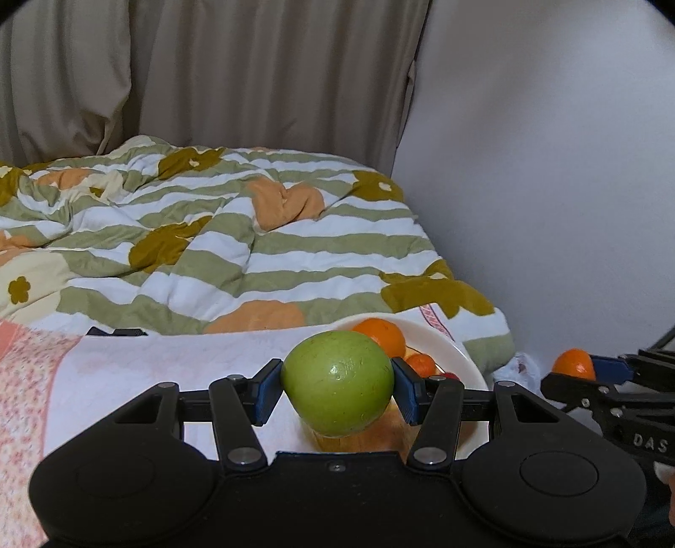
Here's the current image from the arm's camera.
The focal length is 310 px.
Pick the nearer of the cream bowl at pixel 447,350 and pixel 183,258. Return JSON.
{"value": "cream bowl at pixel 447,350"}
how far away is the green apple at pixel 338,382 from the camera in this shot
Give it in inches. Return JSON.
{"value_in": 4.7}
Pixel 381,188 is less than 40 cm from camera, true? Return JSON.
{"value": false}
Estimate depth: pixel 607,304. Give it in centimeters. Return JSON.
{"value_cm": 49.0}
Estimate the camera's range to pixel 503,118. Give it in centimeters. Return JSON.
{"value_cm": 68.9}
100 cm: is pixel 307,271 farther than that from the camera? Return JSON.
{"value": false}
